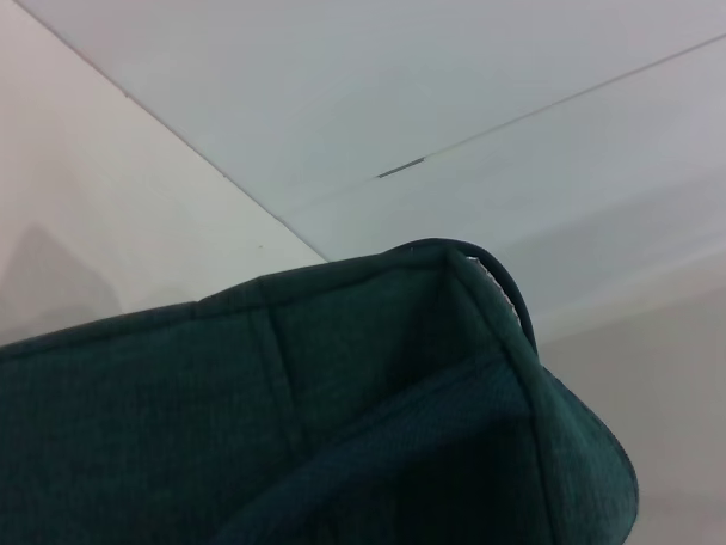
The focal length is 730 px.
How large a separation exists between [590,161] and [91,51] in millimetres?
457

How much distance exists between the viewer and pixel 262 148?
536 millimetres

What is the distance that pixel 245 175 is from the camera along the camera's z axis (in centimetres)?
56.7

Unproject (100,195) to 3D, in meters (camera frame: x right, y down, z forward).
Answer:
(-0.133, -0.039, 0.369)

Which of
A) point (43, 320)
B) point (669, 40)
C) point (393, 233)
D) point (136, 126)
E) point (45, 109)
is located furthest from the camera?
point (393, 233)

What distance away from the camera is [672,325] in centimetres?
134.1

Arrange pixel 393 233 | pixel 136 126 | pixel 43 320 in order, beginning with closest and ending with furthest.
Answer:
pixel 43 320 → pixel 136 126 → pixel 393 233

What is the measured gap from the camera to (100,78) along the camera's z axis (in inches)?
16.54

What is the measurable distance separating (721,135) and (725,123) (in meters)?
0.023

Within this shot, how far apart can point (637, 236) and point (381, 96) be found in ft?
1.744

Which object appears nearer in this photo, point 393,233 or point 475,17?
point 475,17

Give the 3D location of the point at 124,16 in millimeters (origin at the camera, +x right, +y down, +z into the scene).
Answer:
(-125, -135, 385)

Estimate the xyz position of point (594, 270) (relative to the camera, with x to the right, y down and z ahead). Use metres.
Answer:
(0.320, -0.002, 1.017)

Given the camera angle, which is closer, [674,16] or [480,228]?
[674,16]

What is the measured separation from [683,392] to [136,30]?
121.7 centimetres

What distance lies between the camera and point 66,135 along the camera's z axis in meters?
0.359

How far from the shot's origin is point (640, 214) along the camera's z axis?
84.7cm

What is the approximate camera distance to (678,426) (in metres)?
1.328

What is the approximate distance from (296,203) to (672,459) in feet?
3.309

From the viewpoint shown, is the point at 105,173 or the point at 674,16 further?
the point at 674,16

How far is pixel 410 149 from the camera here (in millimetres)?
587

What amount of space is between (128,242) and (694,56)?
43.6cm

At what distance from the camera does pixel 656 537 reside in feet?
4.348
